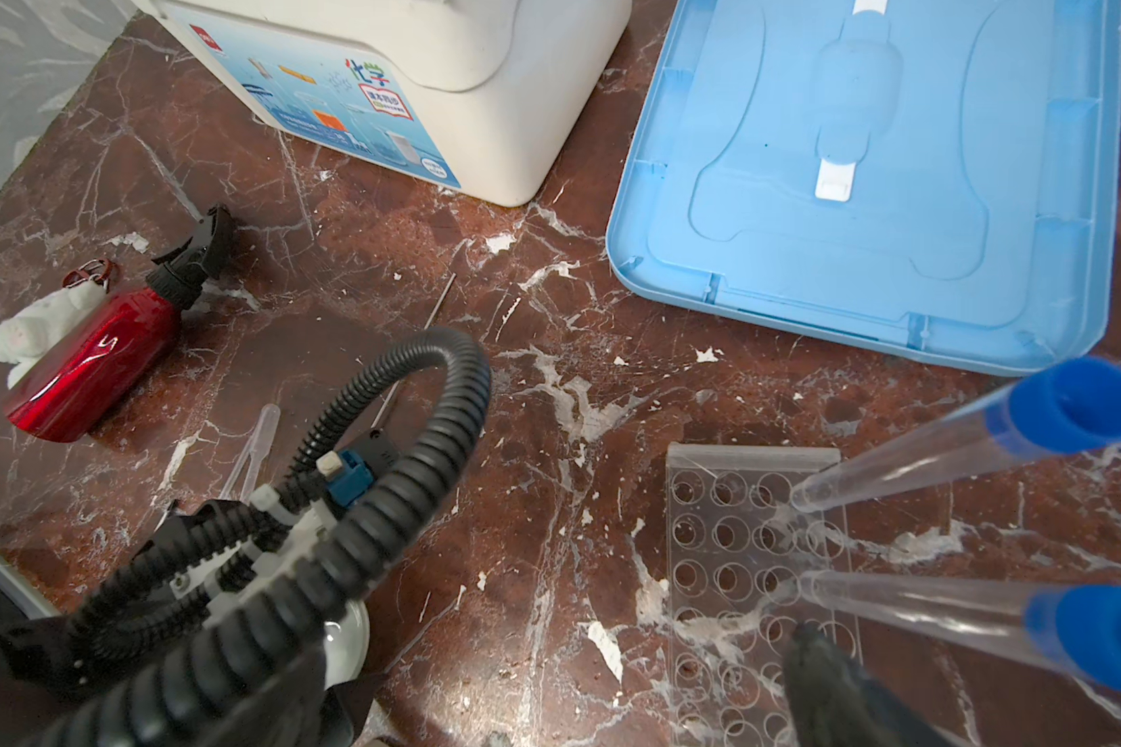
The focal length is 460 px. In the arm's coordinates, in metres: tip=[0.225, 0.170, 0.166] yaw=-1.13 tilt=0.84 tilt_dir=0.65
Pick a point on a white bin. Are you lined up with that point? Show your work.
White bin: at (436, 73)
Spot straight below the gripper: (611, 591)
Gap right in the image ≈ -0.058 m
Gap up in the image ≈ 0.217 m
Image right, in the arm's axes = (cos(yaw), sin(yaw)) = (cos(-1.13), sin(-1.13)) = (0.427, -0.904)
Image up, in the arm's axes = (-sin(yaw), cos(yaw)) = (0.904, 0.427)
Move = gap right × image right + gap up × image up = -0.058 × (0.427, -0.904) + 0.217 × (0.904, 0.427) = (0.171, 0.145) m
Target = tip + move = (0.225, 0.170) + (0.171, 0.145) = (0.396, 0.315) m
Length of the move = √(0.171² + 0.145²) = 0.224 m
Lined up (within 0.02 m)? 0.224 ≥ 0.02, so no
